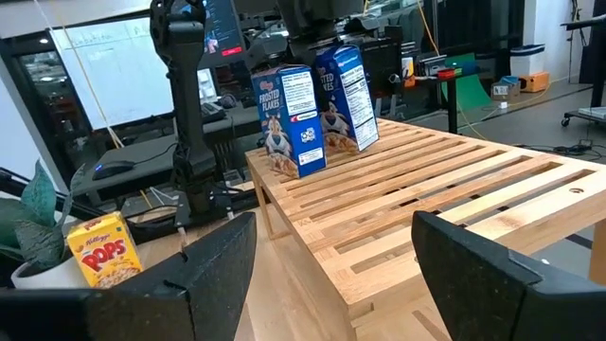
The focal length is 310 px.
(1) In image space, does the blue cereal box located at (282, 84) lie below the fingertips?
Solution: No.
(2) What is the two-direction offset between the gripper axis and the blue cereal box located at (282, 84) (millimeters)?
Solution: Go 41 mm left and 25 mm up.
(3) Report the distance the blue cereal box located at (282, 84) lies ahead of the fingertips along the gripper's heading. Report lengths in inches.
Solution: Approx. 9.8 in.
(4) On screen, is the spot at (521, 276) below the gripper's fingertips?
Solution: Yes.
